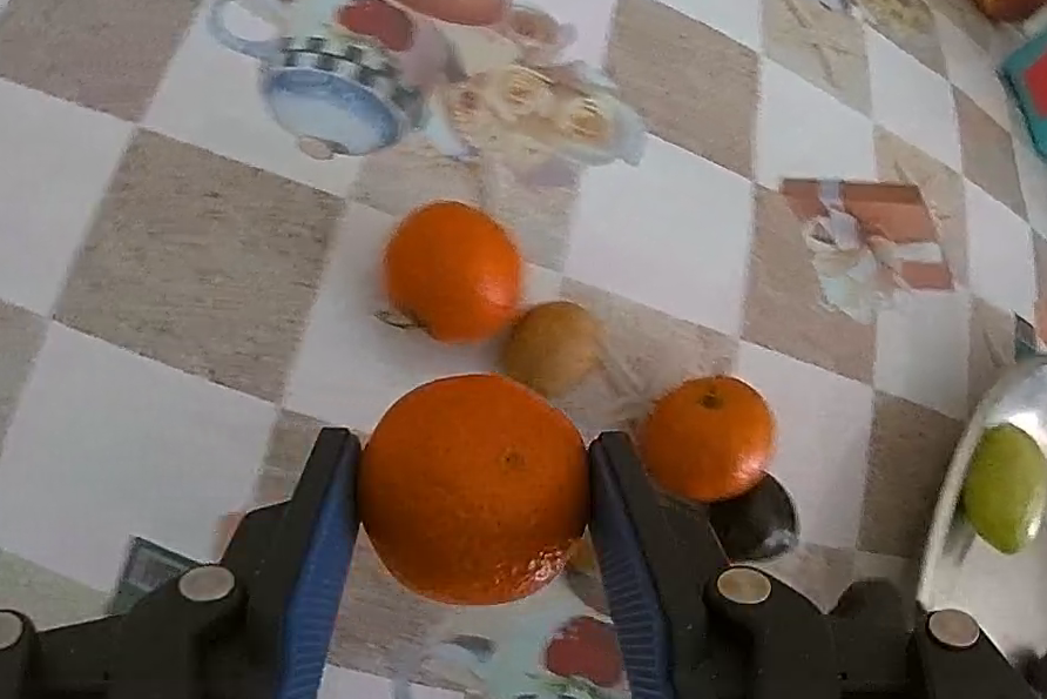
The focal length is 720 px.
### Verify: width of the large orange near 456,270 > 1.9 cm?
Yes

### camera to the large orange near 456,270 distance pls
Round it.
About 17 cm

